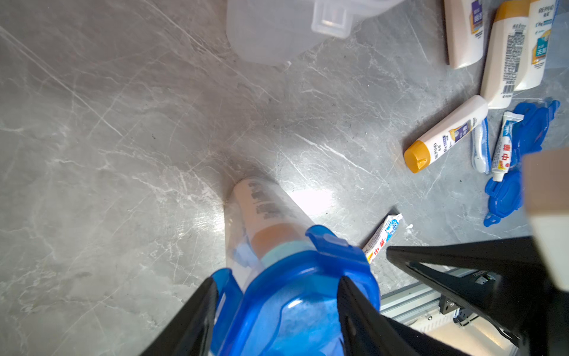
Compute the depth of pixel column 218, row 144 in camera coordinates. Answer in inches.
7.9
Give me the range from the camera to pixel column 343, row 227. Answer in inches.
11.1
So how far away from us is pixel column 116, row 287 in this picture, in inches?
8.3
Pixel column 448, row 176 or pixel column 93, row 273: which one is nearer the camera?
pixel column 93, row 273
